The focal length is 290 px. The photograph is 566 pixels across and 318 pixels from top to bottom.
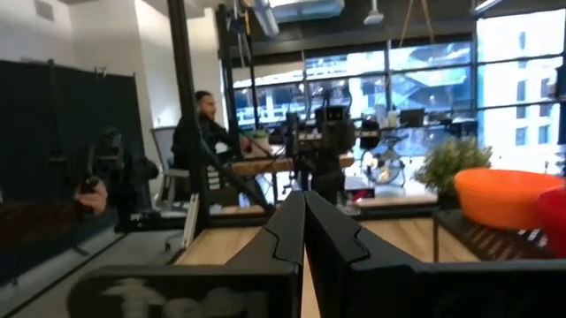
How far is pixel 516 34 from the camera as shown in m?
4.40

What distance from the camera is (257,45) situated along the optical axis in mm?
4928

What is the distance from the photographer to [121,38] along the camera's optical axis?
343.6 cm

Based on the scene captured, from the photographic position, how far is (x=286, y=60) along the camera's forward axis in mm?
4901

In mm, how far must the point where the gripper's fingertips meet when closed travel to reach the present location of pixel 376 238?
41

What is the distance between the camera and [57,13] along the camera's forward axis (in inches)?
126.22

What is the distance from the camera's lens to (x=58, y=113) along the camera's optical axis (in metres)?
2.67

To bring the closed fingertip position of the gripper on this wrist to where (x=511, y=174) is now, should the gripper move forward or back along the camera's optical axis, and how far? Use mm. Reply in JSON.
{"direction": "forward", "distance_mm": 324}

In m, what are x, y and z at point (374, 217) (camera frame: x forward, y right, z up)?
(0.784, 0.252, -0.164)

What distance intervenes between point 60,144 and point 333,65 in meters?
3.90

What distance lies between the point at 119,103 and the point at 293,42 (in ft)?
9.45

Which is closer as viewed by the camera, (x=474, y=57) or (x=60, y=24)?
(x=60, y=24)

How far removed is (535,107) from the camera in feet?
14.53

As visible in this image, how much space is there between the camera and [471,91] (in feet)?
15.01

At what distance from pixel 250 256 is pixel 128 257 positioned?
3.00 metres

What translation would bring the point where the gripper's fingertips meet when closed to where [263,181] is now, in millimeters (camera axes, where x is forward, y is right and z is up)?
(1920, -143, -148)

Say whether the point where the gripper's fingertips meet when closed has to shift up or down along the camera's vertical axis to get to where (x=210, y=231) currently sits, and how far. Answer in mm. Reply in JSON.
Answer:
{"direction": "down", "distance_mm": 190}

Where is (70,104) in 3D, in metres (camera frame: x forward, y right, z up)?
(2.777, -2.059, 0.516)

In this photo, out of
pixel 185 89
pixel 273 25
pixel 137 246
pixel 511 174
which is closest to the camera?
pixel 511 174

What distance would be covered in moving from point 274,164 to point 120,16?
2989mm

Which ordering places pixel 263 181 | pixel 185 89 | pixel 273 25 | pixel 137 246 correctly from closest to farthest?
pixel 185 89, pixel 263 181, pixel 137 246, pixel 273 25

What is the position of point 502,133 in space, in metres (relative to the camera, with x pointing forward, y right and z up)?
(4.577, 3.543, 0.383)

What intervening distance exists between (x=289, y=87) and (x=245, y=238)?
14.557ft

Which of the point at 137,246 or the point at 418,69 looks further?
the point at 418,69

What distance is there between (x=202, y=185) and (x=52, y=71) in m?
2.81

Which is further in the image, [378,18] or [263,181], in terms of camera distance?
[378,18]

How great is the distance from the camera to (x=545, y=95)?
4396 mm
